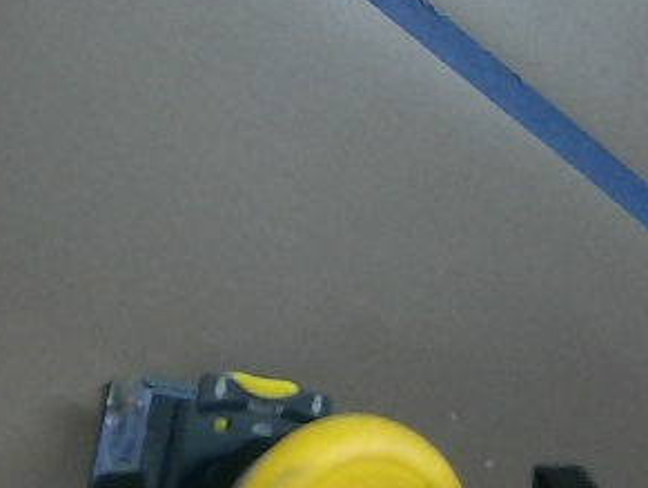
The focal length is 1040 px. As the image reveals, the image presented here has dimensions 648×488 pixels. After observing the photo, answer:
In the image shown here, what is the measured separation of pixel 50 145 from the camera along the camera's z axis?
7.62 inches

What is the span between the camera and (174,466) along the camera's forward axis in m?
0.17

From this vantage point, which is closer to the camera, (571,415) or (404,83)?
(404,83)

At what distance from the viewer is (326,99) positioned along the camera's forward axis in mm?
223

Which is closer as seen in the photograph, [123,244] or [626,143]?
[123,244]

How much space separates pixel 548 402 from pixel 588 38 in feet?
0.29

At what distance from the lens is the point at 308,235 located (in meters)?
0.22

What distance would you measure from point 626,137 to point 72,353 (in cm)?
15.1

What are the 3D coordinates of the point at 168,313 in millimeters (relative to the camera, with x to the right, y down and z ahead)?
(-31, 14, 205)

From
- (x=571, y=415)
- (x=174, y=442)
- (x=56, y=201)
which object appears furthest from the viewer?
(x=571, y=415)

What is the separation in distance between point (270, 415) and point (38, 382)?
0.05 metres

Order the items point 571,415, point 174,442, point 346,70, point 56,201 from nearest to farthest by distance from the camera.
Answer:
point 174,442, point 56,201, point 346,70, point 571,415

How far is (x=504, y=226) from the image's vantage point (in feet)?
0.81

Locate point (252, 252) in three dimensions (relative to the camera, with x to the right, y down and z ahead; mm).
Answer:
(-15, 2, 214)

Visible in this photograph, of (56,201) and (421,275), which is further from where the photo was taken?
(421,275)

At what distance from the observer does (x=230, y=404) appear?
0.574ft

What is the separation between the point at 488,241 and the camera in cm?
24.4

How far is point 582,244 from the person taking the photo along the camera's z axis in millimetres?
258

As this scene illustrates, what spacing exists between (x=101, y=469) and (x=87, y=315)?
0.094 feet

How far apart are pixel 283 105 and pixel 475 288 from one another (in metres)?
0.06

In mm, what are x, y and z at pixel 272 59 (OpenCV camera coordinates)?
(-11, -39, 217)

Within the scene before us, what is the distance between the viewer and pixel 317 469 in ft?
0.46

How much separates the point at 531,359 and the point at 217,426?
3.98 inches
